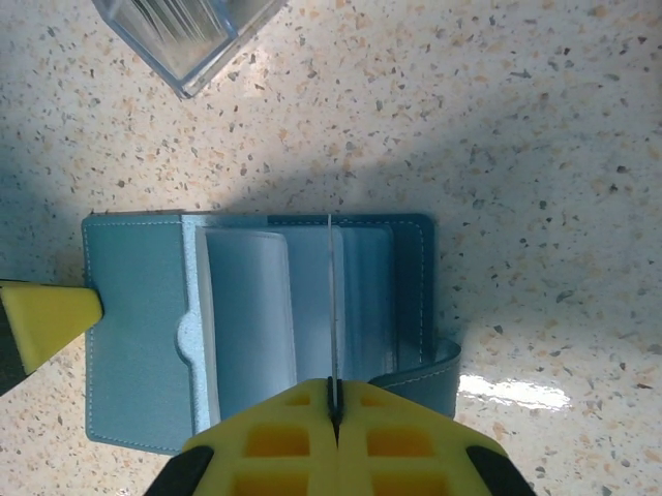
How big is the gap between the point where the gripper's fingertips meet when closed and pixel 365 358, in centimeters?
3.7

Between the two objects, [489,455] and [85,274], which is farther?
[85,274]

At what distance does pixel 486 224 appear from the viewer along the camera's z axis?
0.408 ft

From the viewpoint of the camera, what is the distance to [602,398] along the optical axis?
12.0cm

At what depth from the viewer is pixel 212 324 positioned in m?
0.149

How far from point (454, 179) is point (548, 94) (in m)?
0.034

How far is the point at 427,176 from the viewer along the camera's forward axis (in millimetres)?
128

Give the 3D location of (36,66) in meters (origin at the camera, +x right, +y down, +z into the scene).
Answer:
(-0.135, -0.085, 0.184)

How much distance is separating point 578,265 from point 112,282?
0.186m

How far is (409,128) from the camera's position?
12.8 cm

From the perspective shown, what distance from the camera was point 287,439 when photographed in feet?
0.236

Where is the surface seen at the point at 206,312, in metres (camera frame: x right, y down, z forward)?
(-0.048, 0.023, 0.153)

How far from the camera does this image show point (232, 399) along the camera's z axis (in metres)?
0.152

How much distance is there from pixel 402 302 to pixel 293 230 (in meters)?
0.044

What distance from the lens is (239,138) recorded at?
0.151 m

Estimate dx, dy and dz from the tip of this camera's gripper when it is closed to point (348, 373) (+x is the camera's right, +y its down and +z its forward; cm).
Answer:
(0.3, 0.3, 3.2)

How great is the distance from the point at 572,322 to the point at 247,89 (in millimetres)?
133

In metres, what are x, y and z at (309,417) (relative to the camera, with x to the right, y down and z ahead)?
(-0.004, 0.030, 0.073)

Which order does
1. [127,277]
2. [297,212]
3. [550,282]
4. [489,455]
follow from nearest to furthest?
1. [489,455]
2. [550,282]
3. [297,212]
4. [127,277]

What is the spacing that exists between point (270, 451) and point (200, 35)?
140 millimetres

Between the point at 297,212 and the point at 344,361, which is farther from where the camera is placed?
the point at 297,212

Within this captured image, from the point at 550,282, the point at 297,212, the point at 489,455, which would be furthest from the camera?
the point at 297,212

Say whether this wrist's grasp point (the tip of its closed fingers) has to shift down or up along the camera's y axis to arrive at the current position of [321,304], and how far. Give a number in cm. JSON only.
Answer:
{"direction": "up", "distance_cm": 1.8}

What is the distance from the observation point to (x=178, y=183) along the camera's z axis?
0.538 ft

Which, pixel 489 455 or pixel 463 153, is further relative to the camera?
pixel 463 153

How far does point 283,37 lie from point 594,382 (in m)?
0.149

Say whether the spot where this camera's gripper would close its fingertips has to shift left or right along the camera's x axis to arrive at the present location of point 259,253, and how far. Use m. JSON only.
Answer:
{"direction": "left", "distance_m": 0.026}
